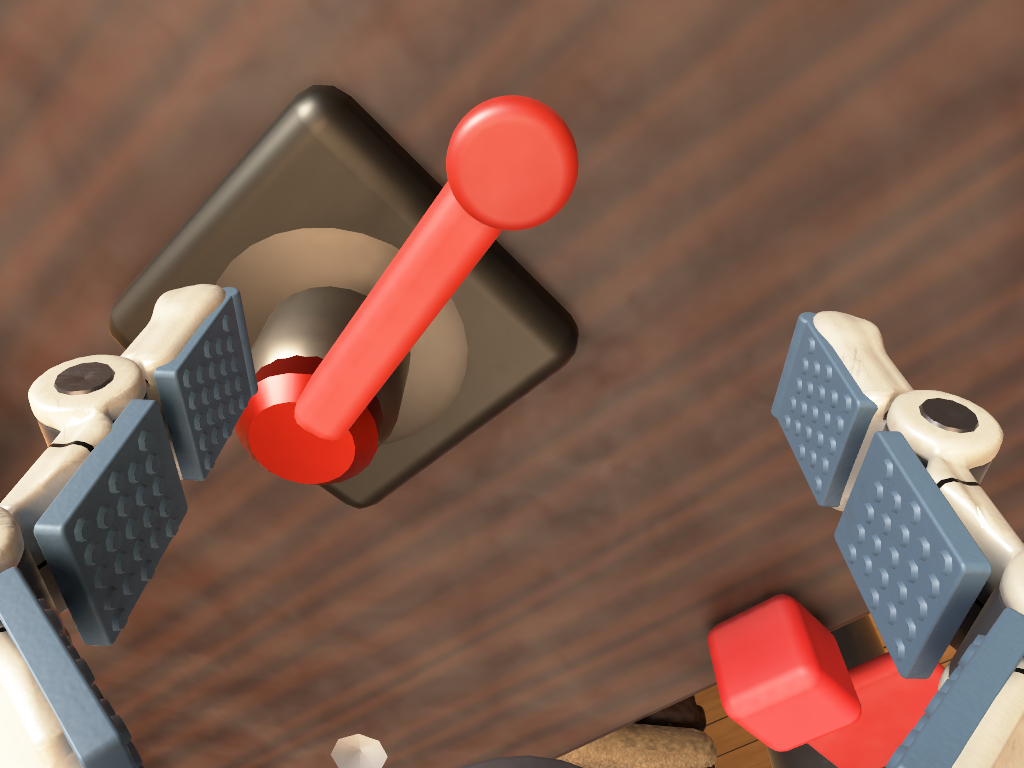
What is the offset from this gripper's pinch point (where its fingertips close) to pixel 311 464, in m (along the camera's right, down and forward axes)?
(-0.062, 0.029, 0.093)

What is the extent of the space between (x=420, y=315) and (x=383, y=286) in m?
0.012

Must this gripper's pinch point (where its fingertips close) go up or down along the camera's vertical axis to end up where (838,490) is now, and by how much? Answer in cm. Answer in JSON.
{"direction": "down", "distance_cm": 2.2}

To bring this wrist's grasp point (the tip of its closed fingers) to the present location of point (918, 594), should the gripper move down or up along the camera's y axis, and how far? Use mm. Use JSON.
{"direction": "down", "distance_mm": 31}

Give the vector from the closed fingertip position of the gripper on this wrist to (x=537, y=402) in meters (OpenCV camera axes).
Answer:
(0.009, 0.012, 0.166)

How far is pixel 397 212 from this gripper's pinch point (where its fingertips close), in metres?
0.120

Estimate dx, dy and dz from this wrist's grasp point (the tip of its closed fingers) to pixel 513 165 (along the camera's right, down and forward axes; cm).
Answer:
(-0.1, -4.4, 2.8)

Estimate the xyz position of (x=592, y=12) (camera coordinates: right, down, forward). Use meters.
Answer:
(0.024, -0.109, 0.223)

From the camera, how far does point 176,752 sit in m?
0.465

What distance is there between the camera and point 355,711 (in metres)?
0.435

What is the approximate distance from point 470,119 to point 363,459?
0.374ft

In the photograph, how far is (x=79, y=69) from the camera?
236mm

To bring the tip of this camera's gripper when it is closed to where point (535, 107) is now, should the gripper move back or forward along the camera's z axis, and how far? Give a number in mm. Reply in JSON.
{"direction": "forward", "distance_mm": 23}

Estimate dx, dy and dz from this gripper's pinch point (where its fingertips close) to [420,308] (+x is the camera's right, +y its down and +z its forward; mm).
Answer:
(-24, -15, 54)

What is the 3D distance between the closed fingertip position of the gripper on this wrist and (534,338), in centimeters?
13.0

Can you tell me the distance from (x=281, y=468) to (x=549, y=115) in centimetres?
13.5

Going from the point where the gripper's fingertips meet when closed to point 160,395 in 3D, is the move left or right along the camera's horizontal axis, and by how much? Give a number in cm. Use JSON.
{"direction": "left", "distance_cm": 5.4}

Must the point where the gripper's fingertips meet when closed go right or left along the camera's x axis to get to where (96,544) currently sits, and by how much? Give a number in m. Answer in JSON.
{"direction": "left", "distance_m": 0.052}

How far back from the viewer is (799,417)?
5.33 inches

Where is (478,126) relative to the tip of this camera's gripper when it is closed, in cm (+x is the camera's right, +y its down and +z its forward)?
(-0.8, -5.1, 2.3)
